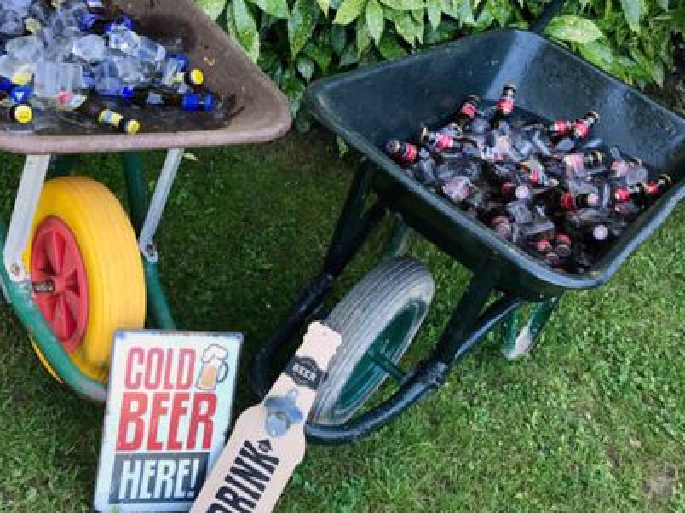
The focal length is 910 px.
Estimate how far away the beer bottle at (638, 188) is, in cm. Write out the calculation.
Opposite edges: (612, 199), (671, 184)
Actual size ≈ 13.9 cm
Size in pixels = sqrt((671 - 612)^2 + (199 - 184)^2) = 61 px
Depth = focal length * actual size / size in pixels = 910 * 13.9 / 61 = 207.4 cm
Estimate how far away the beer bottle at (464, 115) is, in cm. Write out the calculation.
Opposite edges: (479, 97), (453, 133)
Actual size ≈ 10.8 cm
Size in pixels = sqrt((479 - 453)^2 + (133 - 97)^2) = 44 px
Depth = focal length * actual size / size in pixels = 910 * 10.8 / 44 = 223.4 cm
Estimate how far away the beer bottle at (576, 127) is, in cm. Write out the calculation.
Opposite edges: (547, 132), (598, 118)
Actual size ≈ 13.1 cm
Size in pixels = sqrt((598 - 547)^2 + (132 - 118)^2) = 53 px
Depth = focal length * actual size / size in pixels = 910 * 13.1 / 53 = 224.9 cm
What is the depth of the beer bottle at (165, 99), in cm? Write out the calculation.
Opposite edges: (100, 93), (217, 103)
Actual size ≈ 24.4 cm
Size in pixels = sqrt((217 - 100)^2 + (103 - 93)^2) = 117 px
Depth = focal length * actual size / size in pixels = 910 * 24.4 / 117 = 189.8 cm
